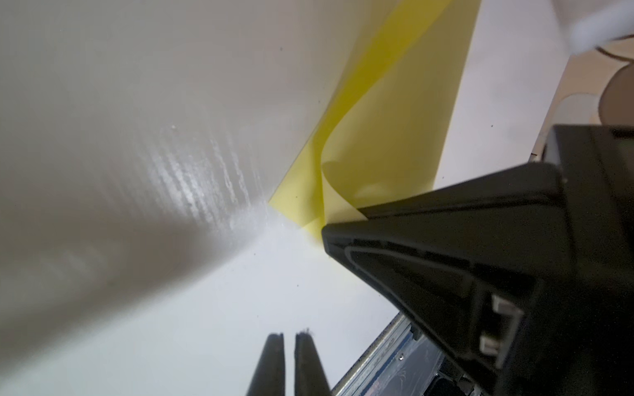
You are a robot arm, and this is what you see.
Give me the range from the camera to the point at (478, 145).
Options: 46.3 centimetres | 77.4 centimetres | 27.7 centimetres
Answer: 27.7 centimetres
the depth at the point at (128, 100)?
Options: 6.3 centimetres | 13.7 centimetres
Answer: 6.3 centimetres
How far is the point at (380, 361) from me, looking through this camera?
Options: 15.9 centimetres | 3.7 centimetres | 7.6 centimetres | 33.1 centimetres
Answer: 33.1 centimetres
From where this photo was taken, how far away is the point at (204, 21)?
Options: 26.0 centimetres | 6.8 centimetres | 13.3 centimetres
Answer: 6.8 centimetres
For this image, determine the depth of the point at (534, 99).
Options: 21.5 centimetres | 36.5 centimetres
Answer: 36.5 centimetres
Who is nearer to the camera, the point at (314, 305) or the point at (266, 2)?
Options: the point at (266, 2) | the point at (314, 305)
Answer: the point at (266, 2)
